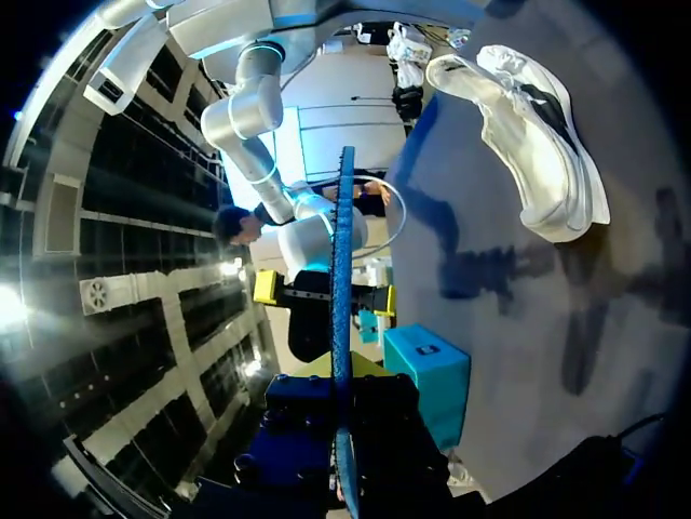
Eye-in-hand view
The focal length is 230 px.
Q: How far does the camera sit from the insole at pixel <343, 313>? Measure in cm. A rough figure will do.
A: 9
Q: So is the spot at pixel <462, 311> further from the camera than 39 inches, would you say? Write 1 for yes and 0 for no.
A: 0
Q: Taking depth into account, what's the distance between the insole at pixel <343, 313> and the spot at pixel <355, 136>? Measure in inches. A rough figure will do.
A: 98
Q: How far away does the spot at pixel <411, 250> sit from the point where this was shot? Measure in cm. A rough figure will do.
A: 80
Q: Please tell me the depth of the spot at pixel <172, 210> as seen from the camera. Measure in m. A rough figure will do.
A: 3.38
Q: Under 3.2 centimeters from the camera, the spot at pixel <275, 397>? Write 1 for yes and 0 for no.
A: 0
